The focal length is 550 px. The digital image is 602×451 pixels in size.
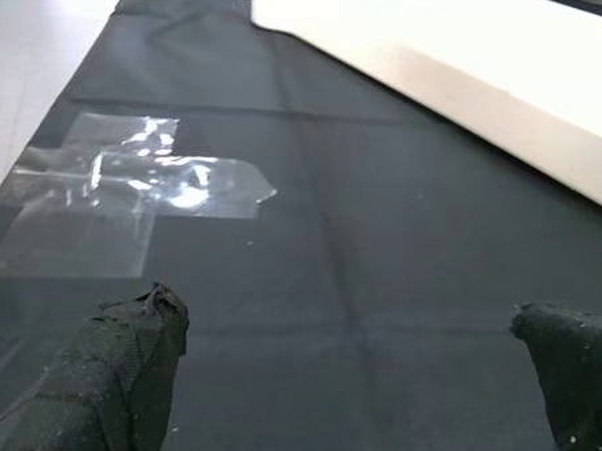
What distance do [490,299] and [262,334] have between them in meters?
0.094

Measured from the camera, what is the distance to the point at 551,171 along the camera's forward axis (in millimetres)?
297

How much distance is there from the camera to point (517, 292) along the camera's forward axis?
0.219 meters

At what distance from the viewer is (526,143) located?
30.8cm

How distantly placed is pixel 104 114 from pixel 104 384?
10.82 inches

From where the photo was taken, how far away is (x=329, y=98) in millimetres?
372

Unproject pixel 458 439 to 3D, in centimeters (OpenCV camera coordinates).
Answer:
(4.8, 6.5, 15.9)

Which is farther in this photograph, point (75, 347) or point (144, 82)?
point (144, 82)

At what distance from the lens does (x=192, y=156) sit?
0.940 ft

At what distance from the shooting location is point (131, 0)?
509 mm

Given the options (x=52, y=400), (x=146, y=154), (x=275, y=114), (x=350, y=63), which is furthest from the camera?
(x=350, y=63)

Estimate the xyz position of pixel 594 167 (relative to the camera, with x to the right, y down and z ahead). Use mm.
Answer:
(153, -30, 277)

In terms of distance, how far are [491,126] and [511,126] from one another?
1.4 centimetres

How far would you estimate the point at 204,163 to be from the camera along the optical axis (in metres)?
0.283

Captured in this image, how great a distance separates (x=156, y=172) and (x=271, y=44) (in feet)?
0.733

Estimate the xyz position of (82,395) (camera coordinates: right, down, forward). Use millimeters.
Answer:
(-26, 21, 65)

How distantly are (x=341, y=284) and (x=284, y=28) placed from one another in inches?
13.11

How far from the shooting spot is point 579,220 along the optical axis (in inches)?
10.59

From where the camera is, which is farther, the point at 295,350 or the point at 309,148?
the point at 309,148

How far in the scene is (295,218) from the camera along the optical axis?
0.249 metres

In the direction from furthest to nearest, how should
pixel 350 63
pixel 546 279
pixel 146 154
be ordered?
pixel 350 63, pixel 146 154, pixel 546 279

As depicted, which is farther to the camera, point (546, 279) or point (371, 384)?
point (546, 279)

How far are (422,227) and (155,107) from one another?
0.177 m
